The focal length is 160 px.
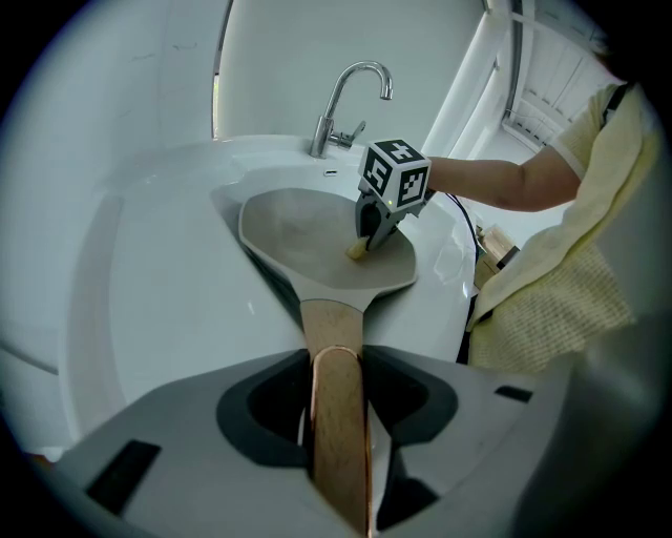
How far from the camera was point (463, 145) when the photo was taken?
892mm

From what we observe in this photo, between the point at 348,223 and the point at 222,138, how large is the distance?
33.7 cm

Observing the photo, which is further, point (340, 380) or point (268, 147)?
point (268, 147)

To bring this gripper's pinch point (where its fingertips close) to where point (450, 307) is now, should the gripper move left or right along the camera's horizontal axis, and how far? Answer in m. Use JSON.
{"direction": "right", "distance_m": 0.122}

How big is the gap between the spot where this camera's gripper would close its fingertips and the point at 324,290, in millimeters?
49

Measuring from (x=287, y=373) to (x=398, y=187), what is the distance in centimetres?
21.5

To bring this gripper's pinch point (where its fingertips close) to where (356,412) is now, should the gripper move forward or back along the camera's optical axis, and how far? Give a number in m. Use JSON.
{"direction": "back", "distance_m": 0.039}

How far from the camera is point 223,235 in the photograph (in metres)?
0.154

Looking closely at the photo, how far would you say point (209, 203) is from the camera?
182 mm

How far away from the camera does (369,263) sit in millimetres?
311

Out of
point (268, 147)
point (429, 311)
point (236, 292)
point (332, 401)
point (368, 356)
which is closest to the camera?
point (332, 401)

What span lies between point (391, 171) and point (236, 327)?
22.5 centimetres

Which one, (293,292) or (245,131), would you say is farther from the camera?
(245,131)

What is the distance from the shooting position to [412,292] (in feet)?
0.582

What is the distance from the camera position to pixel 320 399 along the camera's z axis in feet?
0.238

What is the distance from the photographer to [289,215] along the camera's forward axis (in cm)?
32.3

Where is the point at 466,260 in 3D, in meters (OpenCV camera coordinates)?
(0.236, -0.017, 0.240)

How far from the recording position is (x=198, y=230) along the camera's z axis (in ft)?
0.491

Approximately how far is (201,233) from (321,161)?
347mm

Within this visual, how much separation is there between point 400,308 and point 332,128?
0.430 meters

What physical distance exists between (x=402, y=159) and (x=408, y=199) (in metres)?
0.056

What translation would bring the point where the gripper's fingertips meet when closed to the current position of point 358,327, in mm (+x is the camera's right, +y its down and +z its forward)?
(8, -10, 3)

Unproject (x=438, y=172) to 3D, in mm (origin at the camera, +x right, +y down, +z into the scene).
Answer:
(166, -158, 210)

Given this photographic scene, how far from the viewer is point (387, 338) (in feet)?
0.418

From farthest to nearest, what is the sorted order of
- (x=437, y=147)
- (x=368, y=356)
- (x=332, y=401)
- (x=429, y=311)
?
(x=437, y=147)
(x=429, y=311)
(x=368, y=356)
(x=332, y=401)

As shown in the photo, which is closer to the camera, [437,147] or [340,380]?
[340,380]

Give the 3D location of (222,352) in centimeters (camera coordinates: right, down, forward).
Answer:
(-8.3, 6.0, 9.2)
